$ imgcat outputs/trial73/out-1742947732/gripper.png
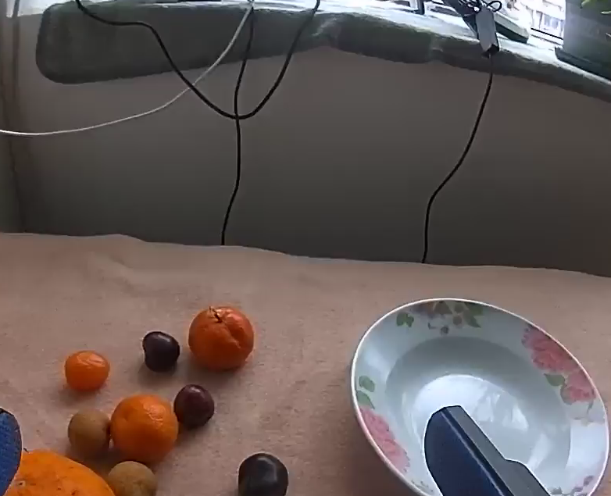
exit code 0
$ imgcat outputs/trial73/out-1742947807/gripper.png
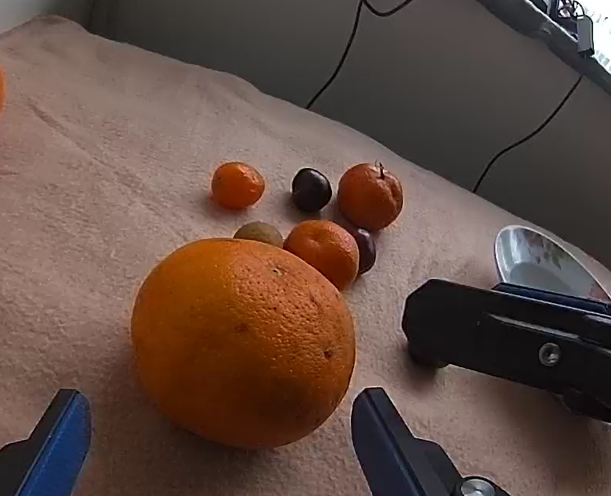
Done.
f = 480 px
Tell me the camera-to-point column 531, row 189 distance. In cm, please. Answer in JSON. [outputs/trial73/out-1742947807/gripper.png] {"answer_cm": 59.1}
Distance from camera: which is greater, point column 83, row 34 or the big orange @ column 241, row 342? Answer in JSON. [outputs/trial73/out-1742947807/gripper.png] {"answer": "point column 83, row 34"}
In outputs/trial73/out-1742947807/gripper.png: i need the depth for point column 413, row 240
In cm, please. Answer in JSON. {"answer_cm": 31.2}
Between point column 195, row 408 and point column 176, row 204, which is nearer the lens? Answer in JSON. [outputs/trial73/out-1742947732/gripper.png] {"answer": "point column 195, row 408"}
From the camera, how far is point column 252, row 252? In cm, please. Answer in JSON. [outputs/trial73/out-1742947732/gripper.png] {"answer_cm": 40.9}
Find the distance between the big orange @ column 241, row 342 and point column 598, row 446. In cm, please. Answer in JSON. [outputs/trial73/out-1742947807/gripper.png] {"answer_cm": 26.3}
